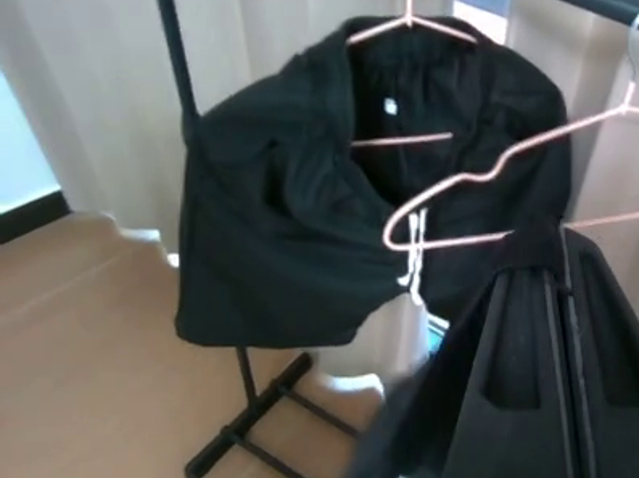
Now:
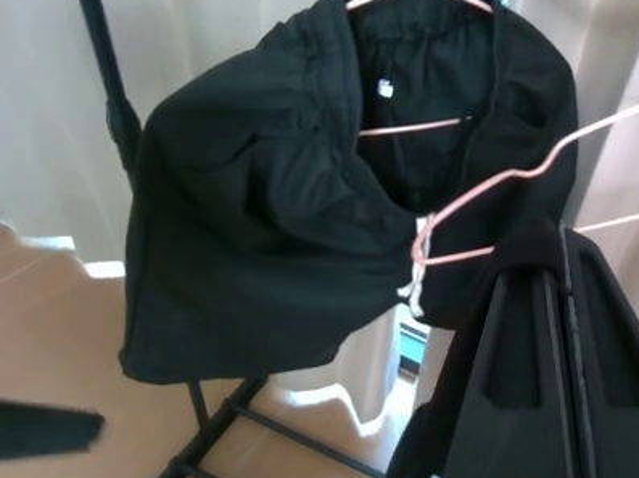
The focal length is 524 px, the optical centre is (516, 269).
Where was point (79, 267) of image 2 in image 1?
[164, 257]
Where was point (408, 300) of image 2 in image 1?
[408, 289]
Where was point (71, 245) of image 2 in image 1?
[158, 237]
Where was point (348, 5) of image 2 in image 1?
[350, 40]
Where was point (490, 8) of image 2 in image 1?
[476, 41]
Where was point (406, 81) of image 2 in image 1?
[408, 100]
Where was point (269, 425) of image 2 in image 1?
[308, 407]
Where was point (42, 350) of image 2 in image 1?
[129, 324]
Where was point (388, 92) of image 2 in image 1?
[393, 109]
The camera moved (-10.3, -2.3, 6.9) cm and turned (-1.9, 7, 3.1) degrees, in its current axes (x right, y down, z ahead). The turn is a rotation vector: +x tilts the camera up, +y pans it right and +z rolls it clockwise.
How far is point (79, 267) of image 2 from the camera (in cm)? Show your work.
In image 1: (164, 257)
Lens distortion: too large to triangulate
Depth ≈ 142.5 cm
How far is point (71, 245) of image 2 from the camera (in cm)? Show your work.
In image 1: (158, 237)
Lens distortion: too large to triangulate
Depth ≈ 141.6 cm
